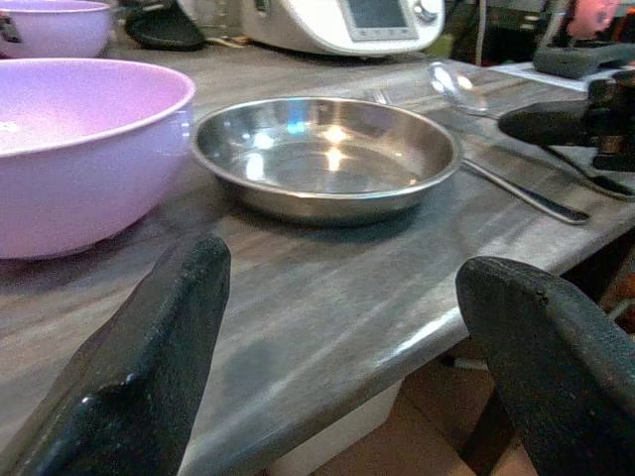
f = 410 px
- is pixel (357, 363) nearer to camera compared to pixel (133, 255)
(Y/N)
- Y
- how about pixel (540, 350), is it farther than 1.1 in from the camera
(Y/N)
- Y
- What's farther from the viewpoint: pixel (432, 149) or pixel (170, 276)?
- Pixel (432, 149)
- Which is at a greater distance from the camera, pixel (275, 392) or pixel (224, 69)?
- Pixel (224, 69)
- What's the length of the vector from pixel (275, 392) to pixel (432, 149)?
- 7.6 in
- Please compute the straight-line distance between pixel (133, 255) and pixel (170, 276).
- 4.8 in
